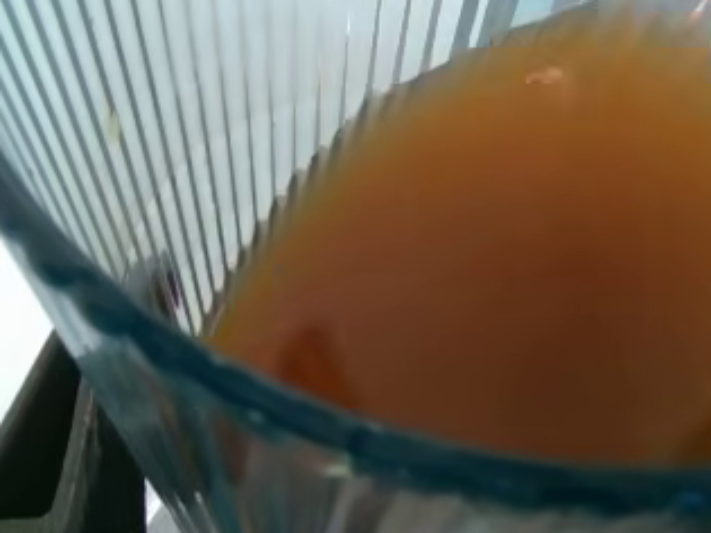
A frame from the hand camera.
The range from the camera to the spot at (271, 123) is 12.8 cm.
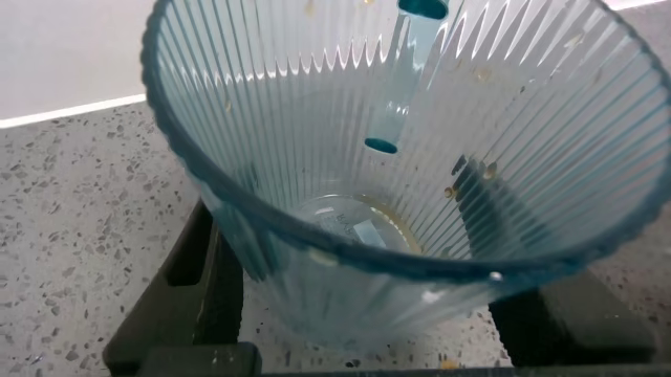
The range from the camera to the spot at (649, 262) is 17.4 cm.
